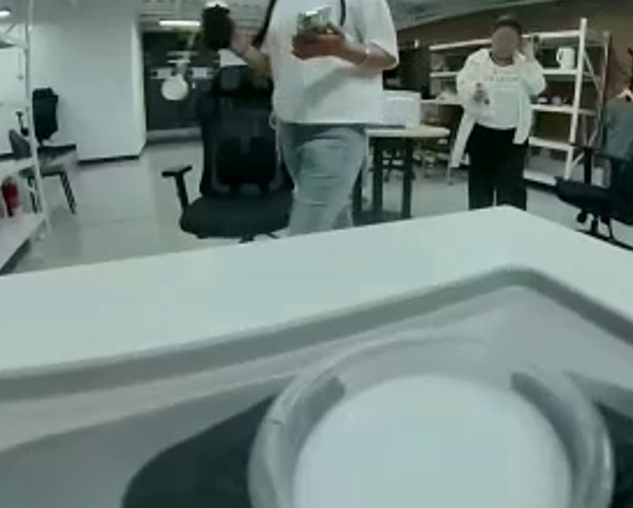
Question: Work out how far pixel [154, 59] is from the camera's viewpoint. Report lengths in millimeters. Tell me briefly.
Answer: From the viewpoint of this photo, pixel [154, 59] is 5208 mm away.

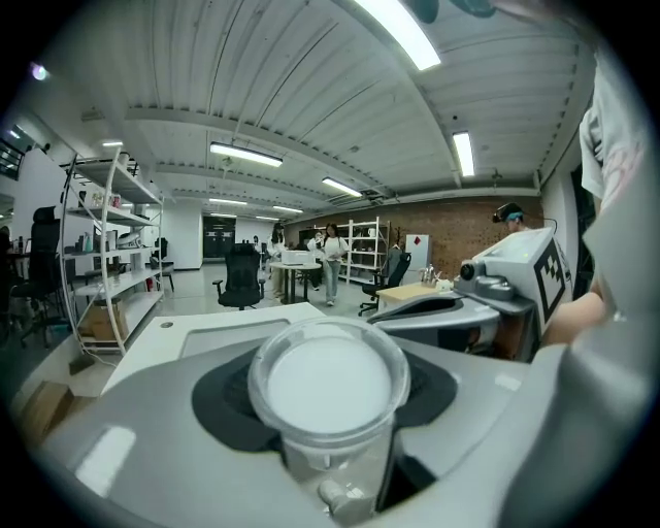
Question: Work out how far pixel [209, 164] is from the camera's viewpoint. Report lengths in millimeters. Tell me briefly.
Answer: From the viewpoint of this photo, pixel [209, 164] is 2236 mm away.

